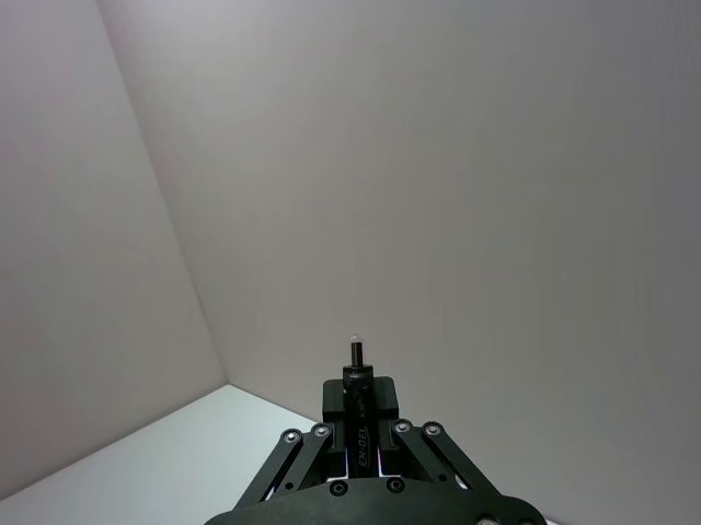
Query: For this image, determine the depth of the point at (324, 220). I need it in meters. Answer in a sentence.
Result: Relative to the camera, the point at (324, 220) sits at a depth of 0.517 metres.
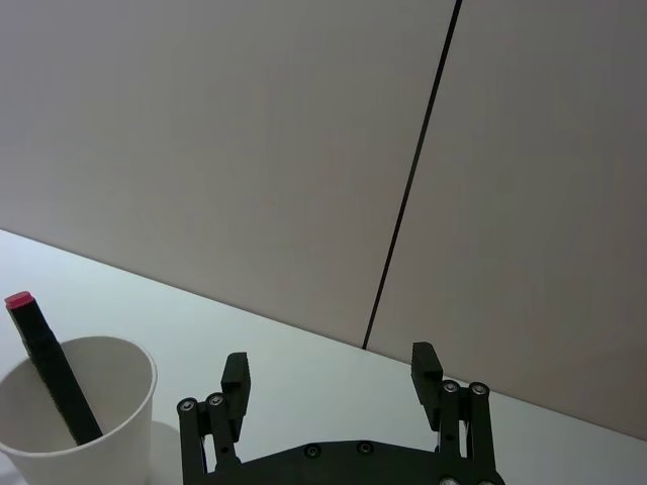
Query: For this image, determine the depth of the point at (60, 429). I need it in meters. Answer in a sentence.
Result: Relative to the camera, the point at (60, 429) sits at a depth of 0.276 metres.
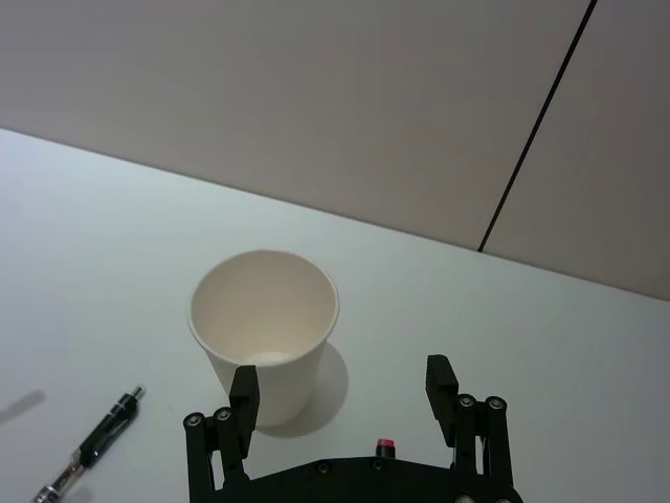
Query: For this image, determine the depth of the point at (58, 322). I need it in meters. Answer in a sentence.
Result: Relative to the camera, the point at (58, 322) sits at a depth of 0.355 metres.
